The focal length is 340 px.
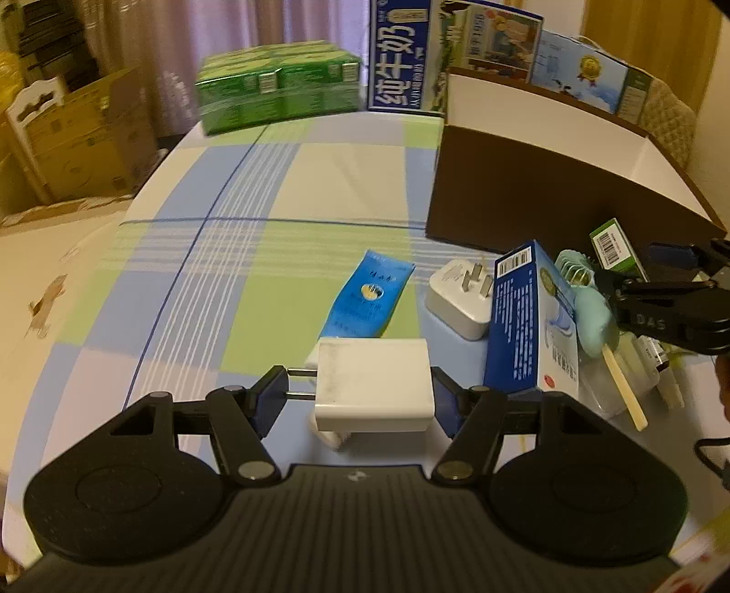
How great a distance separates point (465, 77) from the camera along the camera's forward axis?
38.9 centimetres

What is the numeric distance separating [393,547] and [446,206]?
0.29 meters

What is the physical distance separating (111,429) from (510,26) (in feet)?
2.04

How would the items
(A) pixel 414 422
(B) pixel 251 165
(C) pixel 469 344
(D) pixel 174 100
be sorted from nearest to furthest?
(A) pixel 414 422
(C) pixel 469 344
(B) pixel 251 165
(D) pixel 174 100

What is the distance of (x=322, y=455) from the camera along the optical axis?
0.20 m

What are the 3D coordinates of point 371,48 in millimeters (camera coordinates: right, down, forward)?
(22, -379, 435)

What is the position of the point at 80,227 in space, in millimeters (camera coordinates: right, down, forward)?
(-834, -191, 764)

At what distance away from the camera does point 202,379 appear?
0.740 feet

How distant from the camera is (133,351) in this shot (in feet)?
0.77

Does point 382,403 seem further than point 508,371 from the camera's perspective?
No

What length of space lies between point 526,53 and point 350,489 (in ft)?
2.02

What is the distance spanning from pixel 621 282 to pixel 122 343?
15.56 inches

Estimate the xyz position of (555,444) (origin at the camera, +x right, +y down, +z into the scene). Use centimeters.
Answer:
(4.5, 3.5, 6.2)

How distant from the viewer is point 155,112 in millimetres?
1332

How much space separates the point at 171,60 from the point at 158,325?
1570 mm

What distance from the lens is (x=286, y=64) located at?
43.4cm

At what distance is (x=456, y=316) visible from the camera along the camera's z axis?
0.25m

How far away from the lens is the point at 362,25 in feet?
3.61

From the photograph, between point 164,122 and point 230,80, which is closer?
point 230,80

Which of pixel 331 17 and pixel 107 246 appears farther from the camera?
pixel 331 17

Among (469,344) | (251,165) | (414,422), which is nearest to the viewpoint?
(414,422)

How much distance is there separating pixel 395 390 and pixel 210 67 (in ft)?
1.91

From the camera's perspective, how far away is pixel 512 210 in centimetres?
27.5
